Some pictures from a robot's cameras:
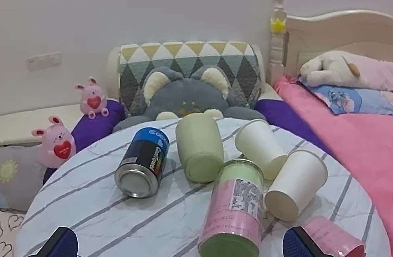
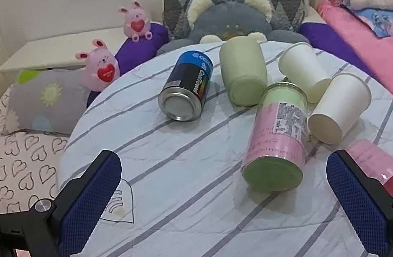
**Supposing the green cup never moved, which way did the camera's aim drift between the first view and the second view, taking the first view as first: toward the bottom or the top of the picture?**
the bottom

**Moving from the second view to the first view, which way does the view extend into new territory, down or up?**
up

